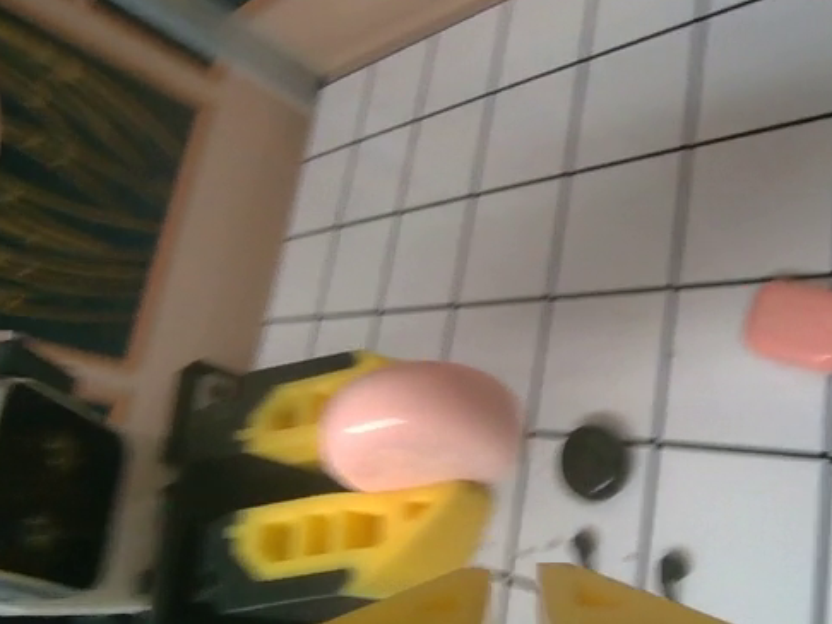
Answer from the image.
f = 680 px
Reading the picture upward from its lower edge, which comes last, the black disc or the pink block seen at (x=803, y=325)? the pink block
To approach the black disc from the side facing the pink block seen at (x=803, y=325), do I come in from the left or right, in the camera view? right
Starting from the centre of the picture, which direction leads toward the black disc, left or right? right
